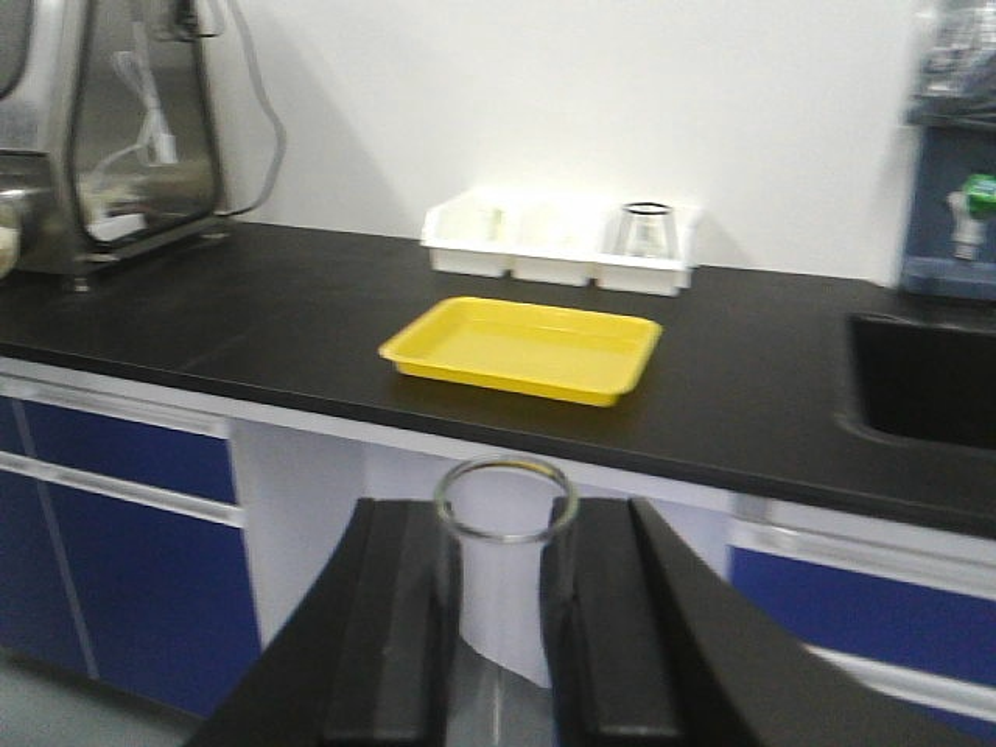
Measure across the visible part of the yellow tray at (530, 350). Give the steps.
Physical size: about 33.6 cm
Opposite edges: (399, 333), (645, 365)
Apparent size = sqrt((645 - 399)^2 + (365 - 333)^2) = 248 px
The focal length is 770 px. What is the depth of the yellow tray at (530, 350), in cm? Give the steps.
Depth = focal length * physical size / apparent size = 770 * 33.6 / 248 = 104.3 cm
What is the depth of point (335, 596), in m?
0.095
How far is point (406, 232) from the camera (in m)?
1.675
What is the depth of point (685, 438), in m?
0.855
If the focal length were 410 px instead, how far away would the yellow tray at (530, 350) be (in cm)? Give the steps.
Depth = focal length * physical size / apparent size = 410 * 33.6 / 248 = 55.5 cm
